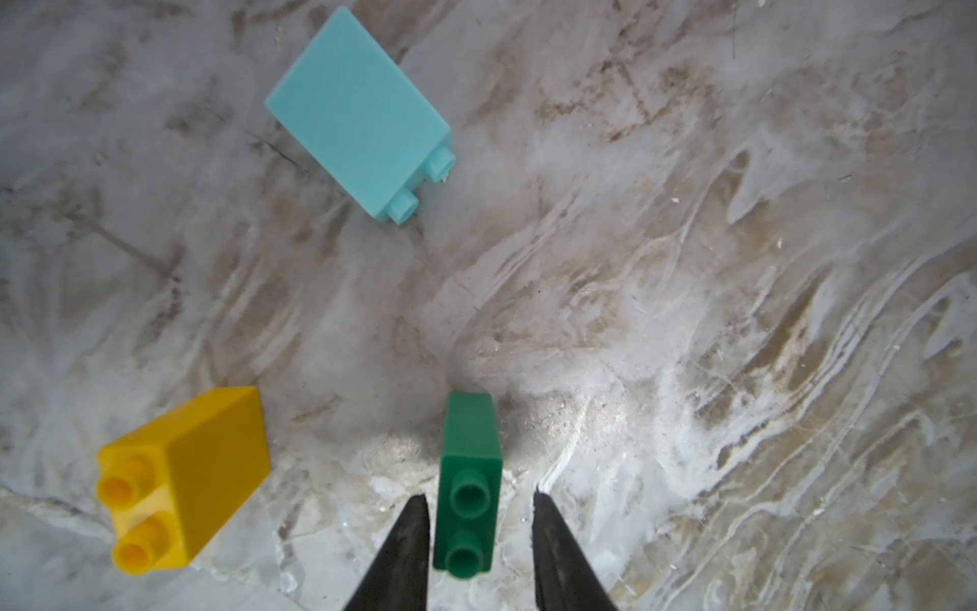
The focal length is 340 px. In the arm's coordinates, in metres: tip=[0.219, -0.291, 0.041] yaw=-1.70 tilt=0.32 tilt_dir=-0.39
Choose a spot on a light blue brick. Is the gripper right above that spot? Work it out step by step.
Light blue brick: at (351, 107)
Going straight down, the gripper lands at: (483, 512)
Error right in the picture ~ -0.034 m
Error up in the picture ~ 0.104 m
Picture right, in the arm's axes = (cos(yaw), sin(yaw)) = (cos(-1.70), sin(-1.70)) = (-0.129, -0.992)
Picture up, in the arm's axes = (-sin(yaw), cos(yaw)) = (0.992, -0.129)
Move = error right * picture right + error up * picture up = -0.034 * (-0.129, -0.992) + 0.104 * (0.992, -0.129) = (0.108, 0.020) m
Target = tip + move = (0.219, -0.291) + (0.108, 0.020) = (0.327, -0.271) m
Distance to move = sqrt(0.108**2 + 0.020**2) = 0.110 m
Lined up (within 0.02 m)? 0.110 >= 0.02, so no
